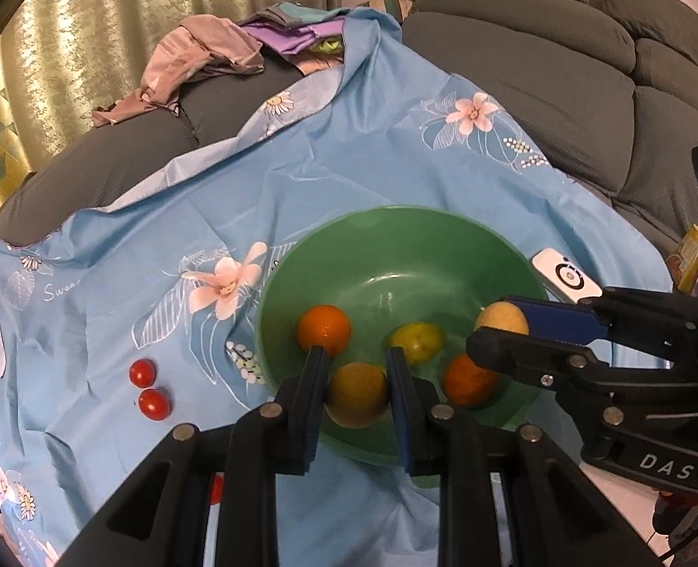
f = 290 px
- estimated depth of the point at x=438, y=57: 0.524 metres
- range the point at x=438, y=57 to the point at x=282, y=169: 0.493 metres
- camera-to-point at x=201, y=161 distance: 0.448 metres
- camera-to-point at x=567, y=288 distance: 0.254 metres
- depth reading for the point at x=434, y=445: 0.068 metres
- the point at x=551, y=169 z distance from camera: 0.391 metres
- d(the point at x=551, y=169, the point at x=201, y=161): 0.621 metres
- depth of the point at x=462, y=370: 0.192 metres
